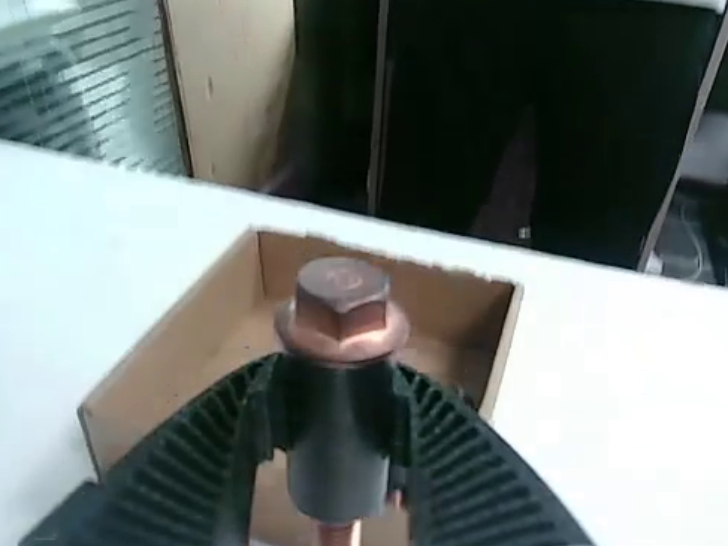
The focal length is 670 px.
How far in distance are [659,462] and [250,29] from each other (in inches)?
45.28

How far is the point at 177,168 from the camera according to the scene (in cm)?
116.6

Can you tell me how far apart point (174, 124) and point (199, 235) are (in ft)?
2.383

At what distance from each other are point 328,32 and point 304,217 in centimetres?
122.5

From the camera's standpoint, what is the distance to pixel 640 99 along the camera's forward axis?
2.661 feet

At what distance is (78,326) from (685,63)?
28.52 inches

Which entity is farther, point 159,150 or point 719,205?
point 719,205

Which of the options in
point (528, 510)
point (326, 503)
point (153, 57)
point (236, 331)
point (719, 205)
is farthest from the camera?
point (719, 205)

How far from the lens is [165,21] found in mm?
1047

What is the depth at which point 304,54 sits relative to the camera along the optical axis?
1498mm

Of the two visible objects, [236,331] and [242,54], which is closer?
[236,331]

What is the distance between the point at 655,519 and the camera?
0.291 m

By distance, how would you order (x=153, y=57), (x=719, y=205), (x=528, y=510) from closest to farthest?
1. (x=528, y=510)
2. (x=153, y=57)
3. (x=719, y=205)

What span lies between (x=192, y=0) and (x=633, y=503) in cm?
103.5

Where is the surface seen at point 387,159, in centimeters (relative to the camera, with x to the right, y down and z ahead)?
(3.6, -17.2, 102.1)

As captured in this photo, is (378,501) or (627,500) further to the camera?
(627,500)

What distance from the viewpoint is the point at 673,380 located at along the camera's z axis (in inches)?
14.42

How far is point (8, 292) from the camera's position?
1.341 ft

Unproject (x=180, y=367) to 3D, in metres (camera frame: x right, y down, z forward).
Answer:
(-0.091, 0.046, 0.331)

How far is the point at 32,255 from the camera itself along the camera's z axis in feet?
1.455

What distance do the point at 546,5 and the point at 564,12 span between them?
2.3cm

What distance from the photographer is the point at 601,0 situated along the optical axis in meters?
0.767

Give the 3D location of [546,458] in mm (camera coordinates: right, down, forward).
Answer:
(85, 87, 317)
